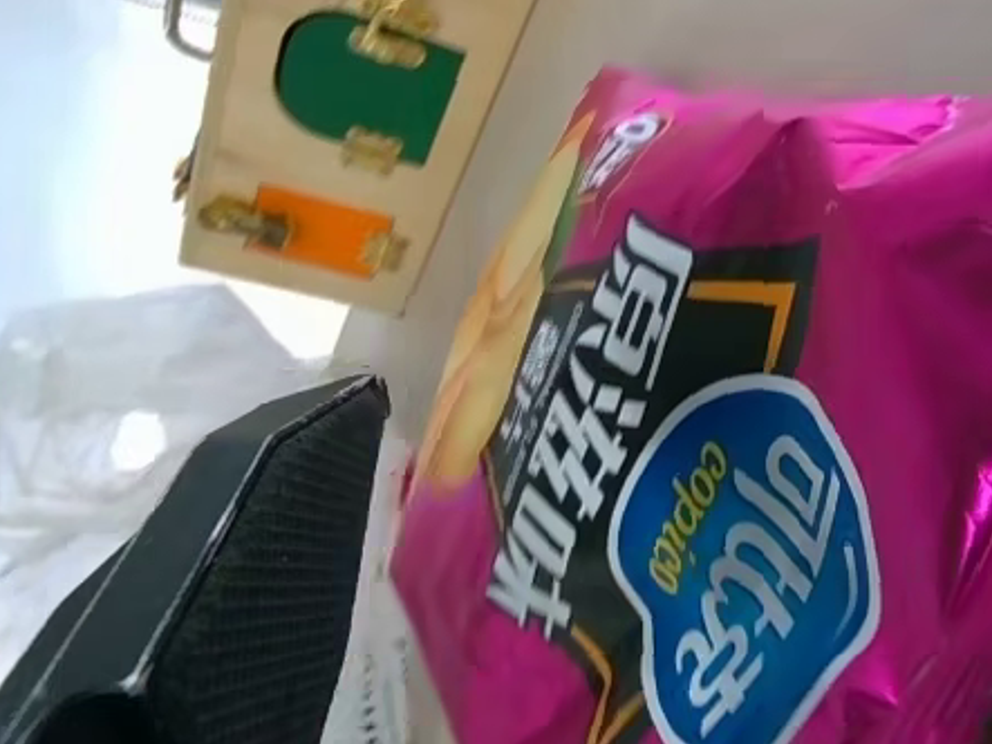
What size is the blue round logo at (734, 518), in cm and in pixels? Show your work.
Physical size ≈ 3.8 cm
Edges: (700, 393), (792, 733)
Apparent size = sqrt((792 - 700)^2 + (733 - 393)^2) = 352 px
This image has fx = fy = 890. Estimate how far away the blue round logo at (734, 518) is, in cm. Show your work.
Depth = focal length * physical size / apparent size = 890 * 3.8 / 352 = 9.6 cm
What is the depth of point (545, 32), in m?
0.36
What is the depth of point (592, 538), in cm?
11.5
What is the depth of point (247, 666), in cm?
6.7
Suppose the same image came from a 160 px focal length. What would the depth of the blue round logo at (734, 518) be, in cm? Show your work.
Depth = focal length * physical size / apparent size = 160 * 3.8 / 352 = 1.7 cm
